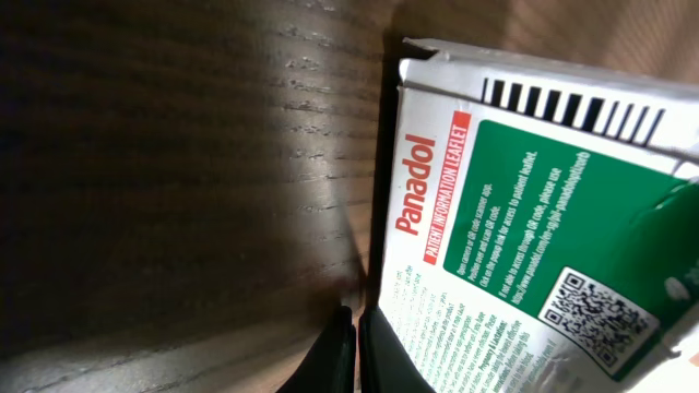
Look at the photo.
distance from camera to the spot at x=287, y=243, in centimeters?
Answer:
7.1
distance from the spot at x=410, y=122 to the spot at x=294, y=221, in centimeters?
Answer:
3.2
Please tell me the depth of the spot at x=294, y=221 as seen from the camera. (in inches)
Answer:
2.8
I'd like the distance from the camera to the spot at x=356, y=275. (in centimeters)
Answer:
9.4
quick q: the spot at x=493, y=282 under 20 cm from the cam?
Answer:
Yes.
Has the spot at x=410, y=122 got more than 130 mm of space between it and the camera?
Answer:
No.
